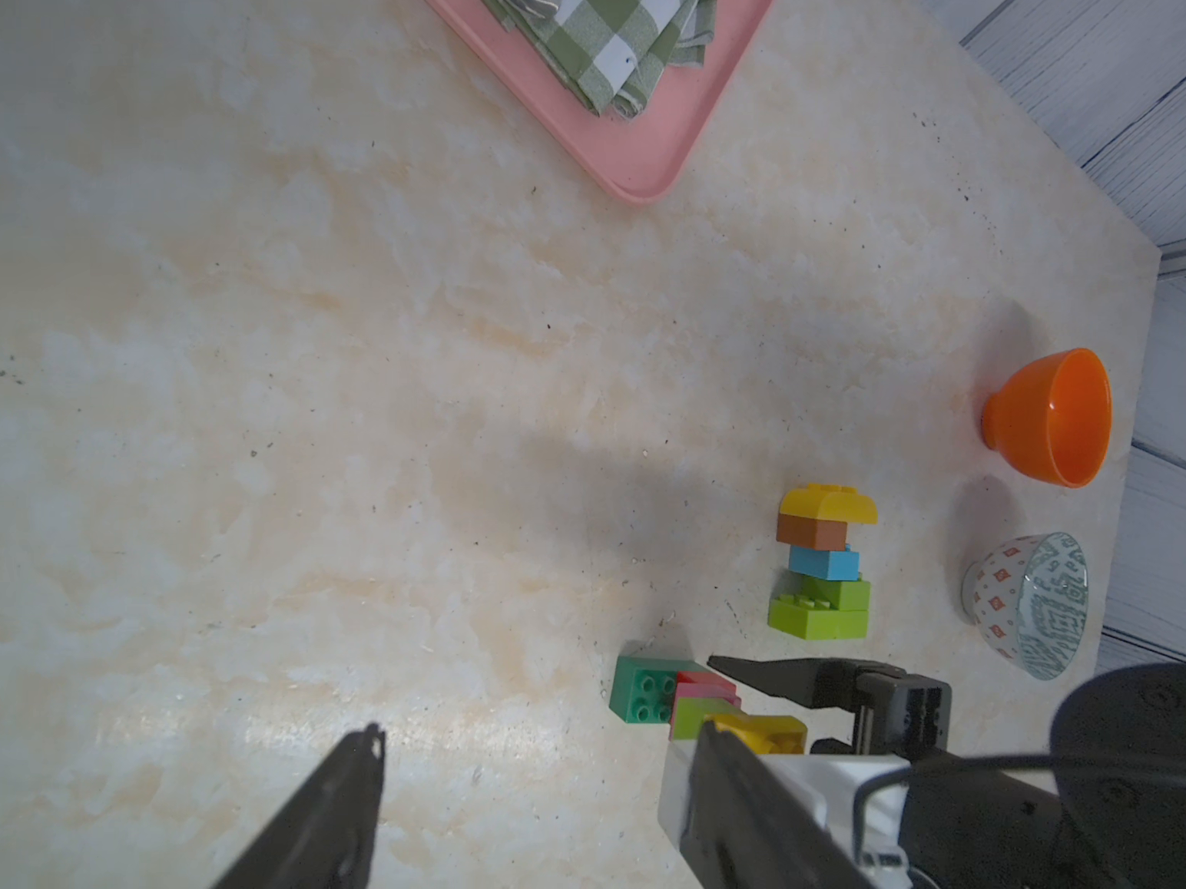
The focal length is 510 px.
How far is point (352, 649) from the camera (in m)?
0.258
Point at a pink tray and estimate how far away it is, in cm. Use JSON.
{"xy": [633, 154], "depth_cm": 30.6}
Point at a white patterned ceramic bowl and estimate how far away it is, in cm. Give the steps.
Location: (1032, 564)
Opposite edges: (1000, 544), (1074, 656)
Size in the image = sqrt((1074 - 1000)^2 + (656 - 544)^2) = 134 px
True size: about 11.6 cm
Distance = focal length * true size / size in the image = 510 * 11.6 / 134 = 44.1 cm
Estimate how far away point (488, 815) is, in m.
0.291
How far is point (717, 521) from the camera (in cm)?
34.8
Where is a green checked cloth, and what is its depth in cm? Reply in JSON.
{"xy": [627, 30], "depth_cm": 28.7}
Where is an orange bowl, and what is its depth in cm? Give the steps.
Location: (1032, 414)
Opposite edges: (987, 403), (1111, 423)
Size in the image = sqrt((1111 - 987)^2 + (423 - 403)^2) = 126 px
True size: about 10.4 cm
Distance = focal length * true size / size in the image = 510 * 10.4 / 126 = 42.1 cm
